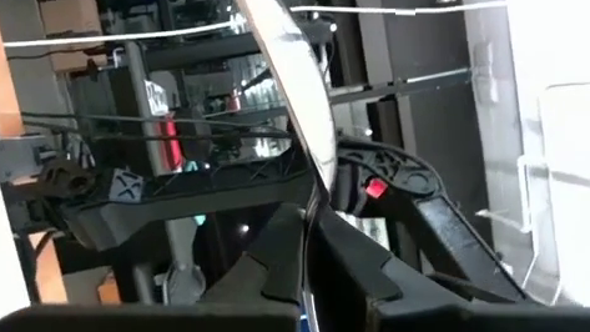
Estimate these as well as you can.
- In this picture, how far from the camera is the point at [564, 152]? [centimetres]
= 239.4
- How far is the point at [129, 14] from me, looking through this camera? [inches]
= 112.0
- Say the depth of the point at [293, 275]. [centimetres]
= 6.6
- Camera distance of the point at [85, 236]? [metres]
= 0.396
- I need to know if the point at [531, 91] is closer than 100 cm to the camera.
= No.
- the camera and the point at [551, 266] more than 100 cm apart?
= Yes.
